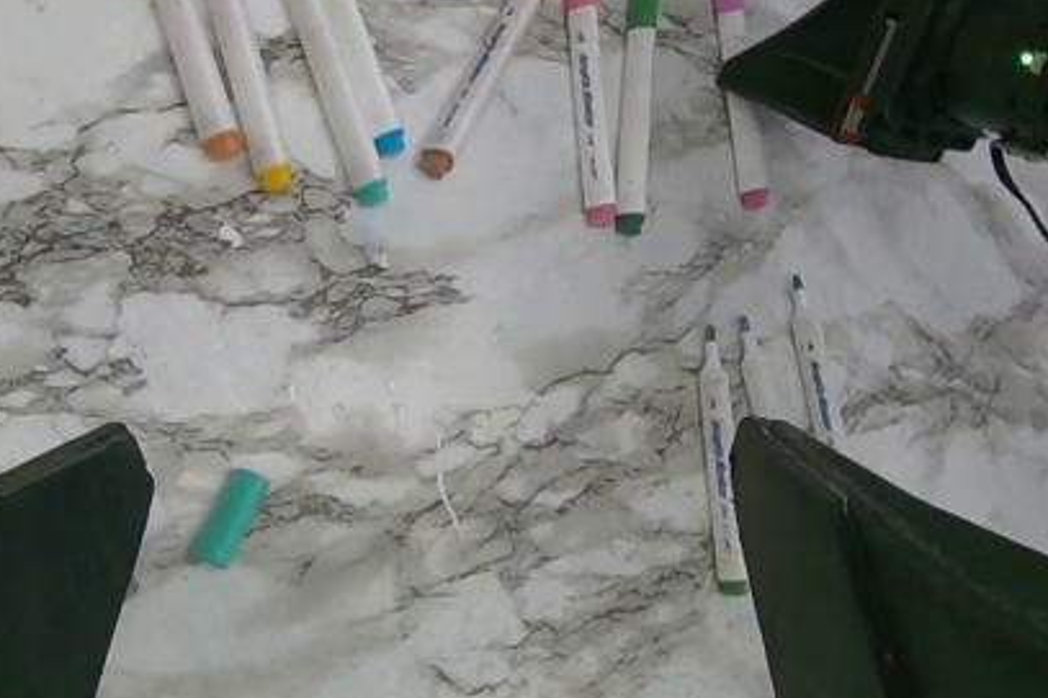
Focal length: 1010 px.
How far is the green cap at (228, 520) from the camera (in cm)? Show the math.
Actual span ≈ 3.0 cm
Edges: (207, 561), (254, 472)
Apparent span = √((254 - 207)² + (561 - 472)²) = 101 px
Depth = focal length · actual span / apparent span = 1010 · 3.0 / 101 = 30.0 cm
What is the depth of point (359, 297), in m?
0.358
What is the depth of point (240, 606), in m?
0.320
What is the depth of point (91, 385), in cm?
30.8
